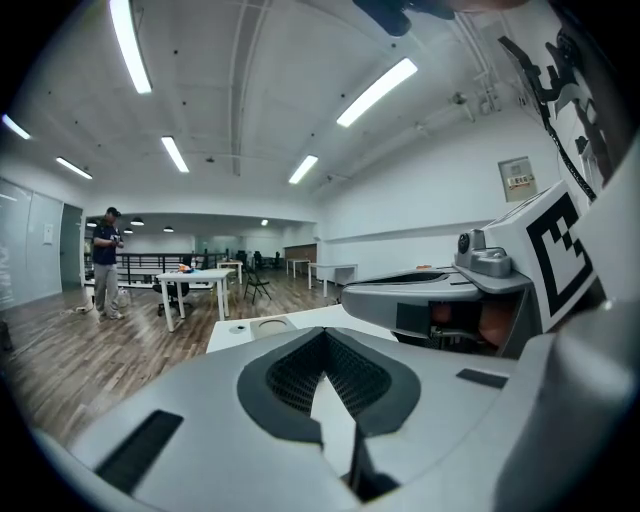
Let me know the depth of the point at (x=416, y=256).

Roughly 246.6 cm.

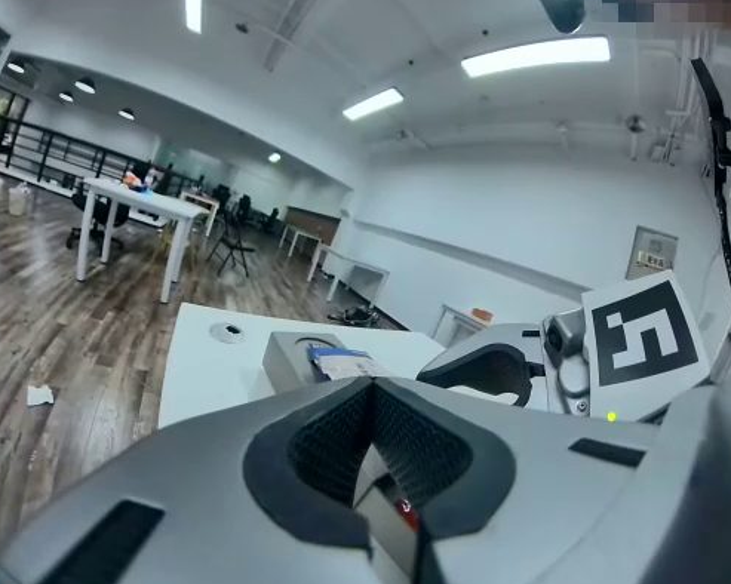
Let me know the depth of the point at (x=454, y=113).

Roughly 248.9 cm.

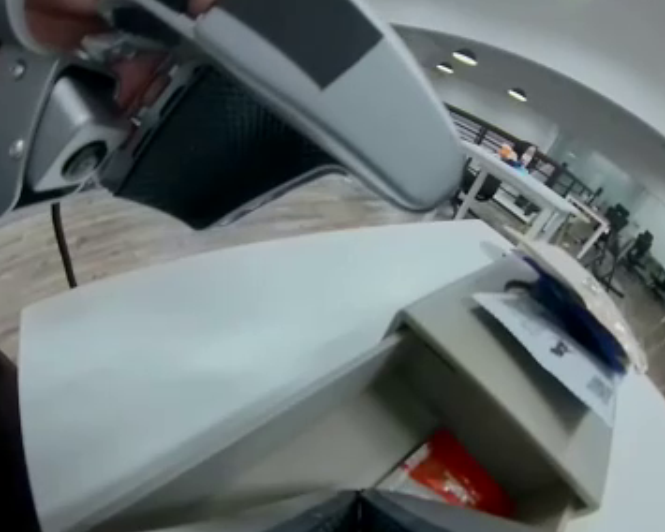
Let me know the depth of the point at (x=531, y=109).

Roughly 421.9 cm.

